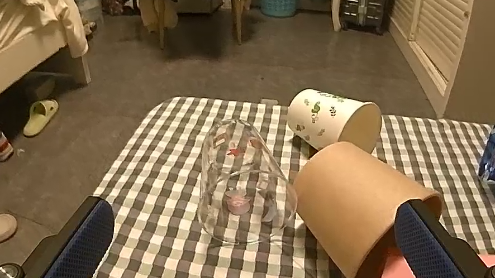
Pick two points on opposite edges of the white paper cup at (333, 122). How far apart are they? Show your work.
Real span ≈ 9.8 cm
Edge pixels: (288, 113), (379, 133)
Span in the image = √((379 − 288)² + (133 − 113)²) = 93 px
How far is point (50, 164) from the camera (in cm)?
105.9
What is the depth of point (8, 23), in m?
0.999
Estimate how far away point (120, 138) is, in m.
1.219
